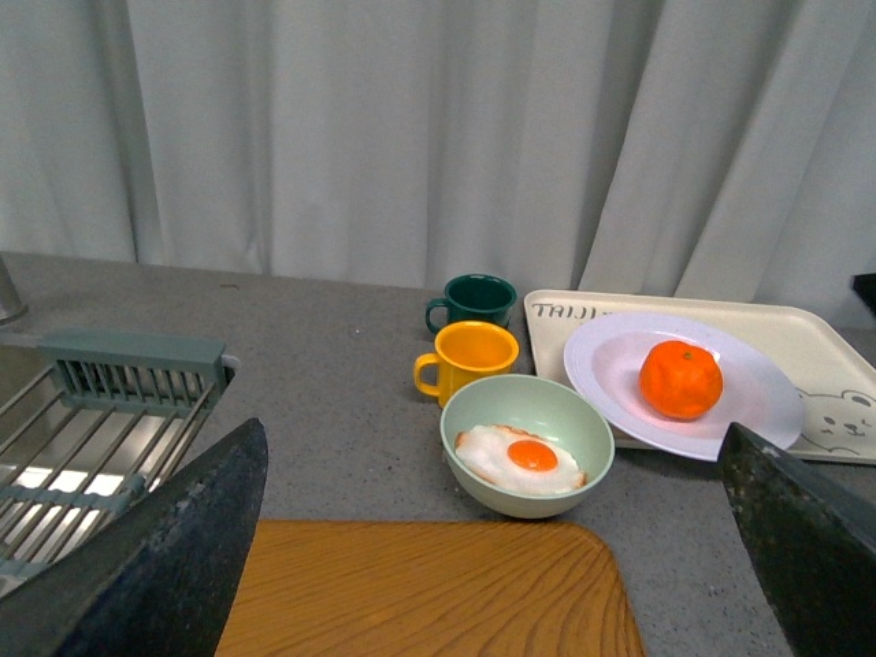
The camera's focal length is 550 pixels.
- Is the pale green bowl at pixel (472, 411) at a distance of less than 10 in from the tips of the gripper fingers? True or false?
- false
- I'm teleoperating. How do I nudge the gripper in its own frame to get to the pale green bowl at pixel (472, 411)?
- 0.8 in right / 8.6 in down / 11.4 in forward
